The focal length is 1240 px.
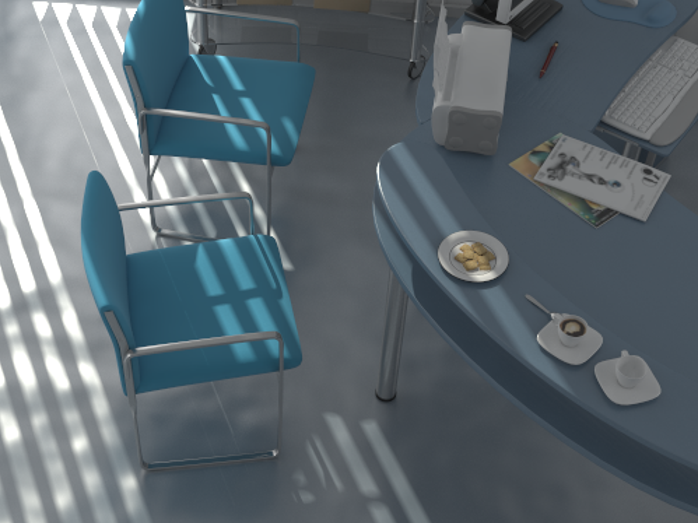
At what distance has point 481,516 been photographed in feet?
11.2

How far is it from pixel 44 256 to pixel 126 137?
2.05 feet

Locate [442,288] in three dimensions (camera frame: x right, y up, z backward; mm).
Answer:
(208, -61, -2793)

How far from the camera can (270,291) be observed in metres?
3.41

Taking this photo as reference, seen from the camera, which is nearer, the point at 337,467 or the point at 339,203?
the point at 337,467

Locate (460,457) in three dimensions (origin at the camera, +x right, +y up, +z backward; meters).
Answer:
(0.32, -0.56, -3.55)

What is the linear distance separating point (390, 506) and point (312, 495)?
218mm

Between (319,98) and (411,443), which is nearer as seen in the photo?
(411,443)

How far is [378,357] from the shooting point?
379cm

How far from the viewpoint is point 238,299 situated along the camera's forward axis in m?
3.38

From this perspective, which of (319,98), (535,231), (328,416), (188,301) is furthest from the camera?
(319,98)

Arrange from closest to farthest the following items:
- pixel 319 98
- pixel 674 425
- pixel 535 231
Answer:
pixel 674 425 < pixel 535 231 < pixel 319 98

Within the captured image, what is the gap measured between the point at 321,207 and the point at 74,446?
1222 millimetres

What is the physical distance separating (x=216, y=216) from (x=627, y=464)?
1922mm

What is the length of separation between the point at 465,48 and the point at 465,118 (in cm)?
27

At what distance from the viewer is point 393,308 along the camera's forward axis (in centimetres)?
337

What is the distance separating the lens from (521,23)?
12.0 feet

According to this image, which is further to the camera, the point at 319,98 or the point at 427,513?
the point at 319,98

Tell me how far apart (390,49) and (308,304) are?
120 cm

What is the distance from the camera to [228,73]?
405 centimetres

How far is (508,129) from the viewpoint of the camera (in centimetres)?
337

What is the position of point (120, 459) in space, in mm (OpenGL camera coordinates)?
(-647, -562, -3482)

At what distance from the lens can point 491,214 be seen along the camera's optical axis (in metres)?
3.15
